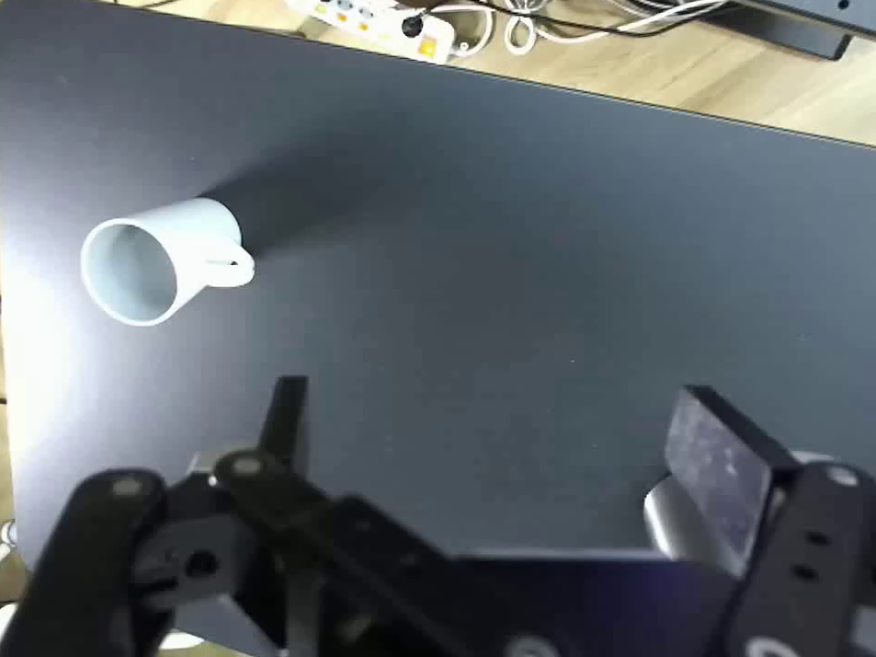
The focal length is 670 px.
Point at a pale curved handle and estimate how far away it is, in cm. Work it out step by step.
Position in the image: (230, 271)
Edges: (229, 241), (229, 286)
Size in the image = 286 - 241 = 45 px
Real size ≈ 3.8 cm
Distance = focal length × real size / size in the image = 670 × 3.8 / 45 = 56.6 cm
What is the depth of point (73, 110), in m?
0.61
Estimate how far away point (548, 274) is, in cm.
56.1
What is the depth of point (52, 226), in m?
0.66
